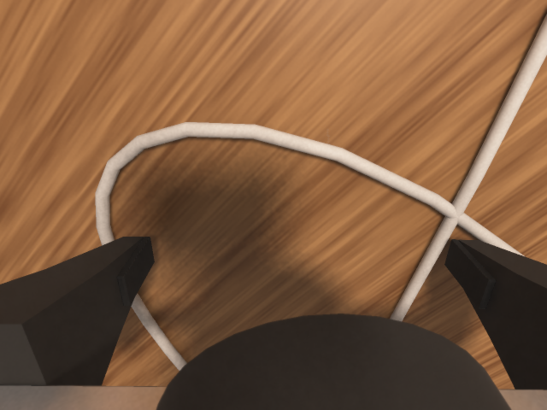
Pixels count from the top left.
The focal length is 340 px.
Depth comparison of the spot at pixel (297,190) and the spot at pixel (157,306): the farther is the spot at pixel (157,306).
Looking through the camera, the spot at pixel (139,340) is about 15.1 centimetres away.
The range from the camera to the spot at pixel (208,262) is 13.1 centimetres.
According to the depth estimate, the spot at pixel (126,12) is 9.3 centimetres from the camera.
